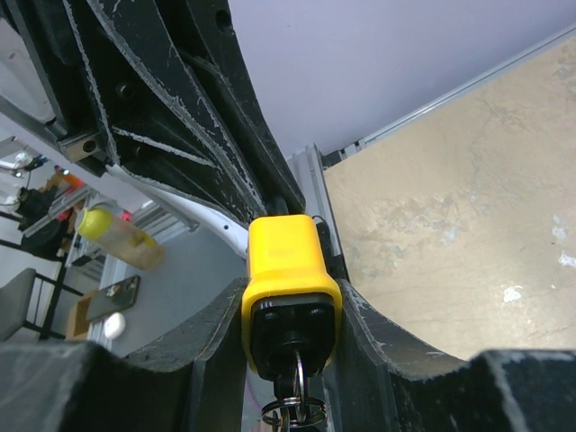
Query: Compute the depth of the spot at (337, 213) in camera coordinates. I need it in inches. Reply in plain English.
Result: The distance from the camera to the spot at (337, 213) is 25.1 inches.
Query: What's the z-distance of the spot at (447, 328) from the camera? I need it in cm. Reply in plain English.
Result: The distance from the camera to the spot at (447, 328) is 44.4 centimetres.
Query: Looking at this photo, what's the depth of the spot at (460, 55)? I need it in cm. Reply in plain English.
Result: The spot at (460, 55) lies at roughly 64.6 centimetres from the camera.
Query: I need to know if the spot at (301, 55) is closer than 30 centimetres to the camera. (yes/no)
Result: no
